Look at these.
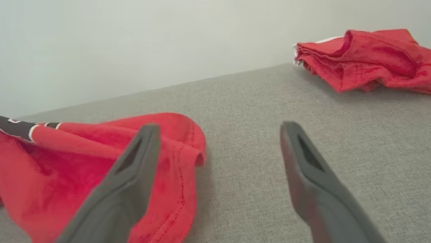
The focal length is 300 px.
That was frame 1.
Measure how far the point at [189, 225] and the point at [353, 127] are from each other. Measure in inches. 7.3 inches
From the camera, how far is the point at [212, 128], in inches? 12.9 inches
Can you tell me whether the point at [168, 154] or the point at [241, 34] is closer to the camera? The point at [168, 154]
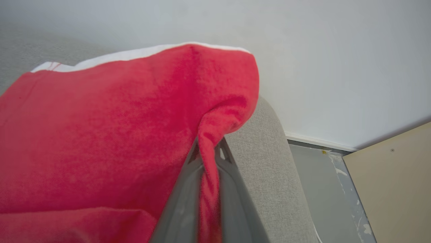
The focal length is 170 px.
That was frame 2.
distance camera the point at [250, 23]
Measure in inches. 11.5 inches
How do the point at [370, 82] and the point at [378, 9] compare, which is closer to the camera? The point at [378, 9]
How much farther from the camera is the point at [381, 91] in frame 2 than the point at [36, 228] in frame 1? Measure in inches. 8.9 inches
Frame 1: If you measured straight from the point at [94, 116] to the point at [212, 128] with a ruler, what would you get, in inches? 7.0 inches
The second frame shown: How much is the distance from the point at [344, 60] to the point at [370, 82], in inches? 4.9 inches
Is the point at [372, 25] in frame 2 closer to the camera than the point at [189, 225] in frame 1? No
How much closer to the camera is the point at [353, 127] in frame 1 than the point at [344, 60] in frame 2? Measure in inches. 2.8 inches
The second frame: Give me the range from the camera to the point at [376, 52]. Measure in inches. 13.4 inches
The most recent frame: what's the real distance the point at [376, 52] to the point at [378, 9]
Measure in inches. 4.0 inches
